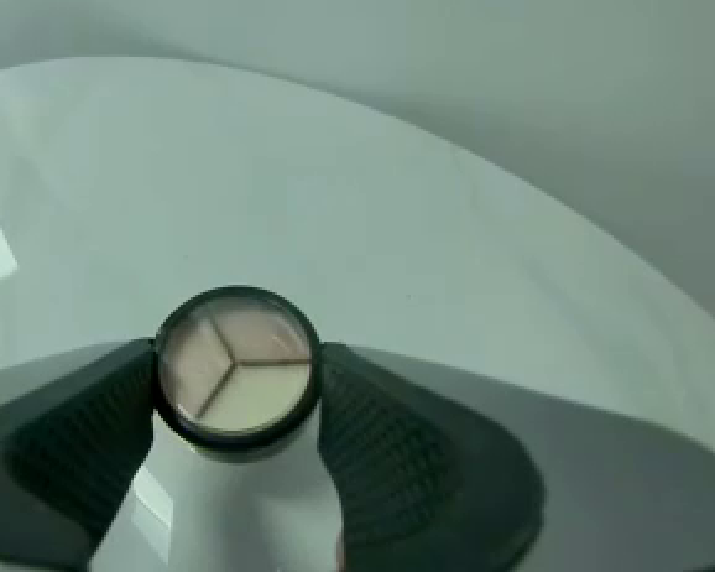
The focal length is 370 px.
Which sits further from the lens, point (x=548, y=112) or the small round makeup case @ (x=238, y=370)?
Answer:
point (x=548, y=112)
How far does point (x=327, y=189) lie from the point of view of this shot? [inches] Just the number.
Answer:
9.6
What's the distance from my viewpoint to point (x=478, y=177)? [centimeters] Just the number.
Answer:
26.5
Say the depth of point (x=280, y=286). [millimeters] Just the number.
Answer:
192
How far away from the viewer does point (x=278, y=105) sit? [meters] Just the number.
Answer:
0.322
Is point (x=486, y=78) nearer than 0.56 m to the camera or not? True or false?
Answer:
True
